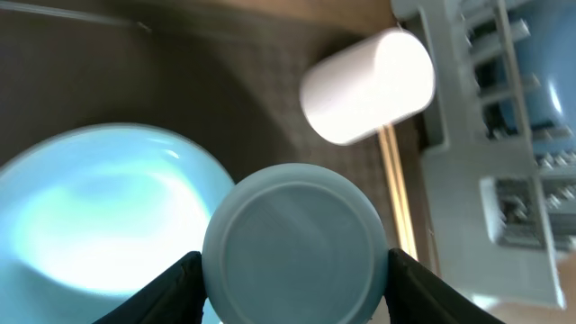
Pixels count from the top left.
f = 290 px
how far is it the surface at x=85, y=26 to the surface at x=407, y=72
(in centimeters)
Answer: approx. 20.9 cm
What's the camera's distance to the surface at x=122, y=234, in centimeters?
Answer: approx. 17.7 cm
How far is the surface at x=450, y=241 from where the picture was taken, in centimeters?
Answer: approx. 29.8 cm
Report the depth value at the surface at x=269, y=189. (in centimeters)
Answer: approx. 9.0 cm
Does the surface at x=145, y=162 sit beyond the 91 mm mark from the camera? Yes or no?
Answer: yes
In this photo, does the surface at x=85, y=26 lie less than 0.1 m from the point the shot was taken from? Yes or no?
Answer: no
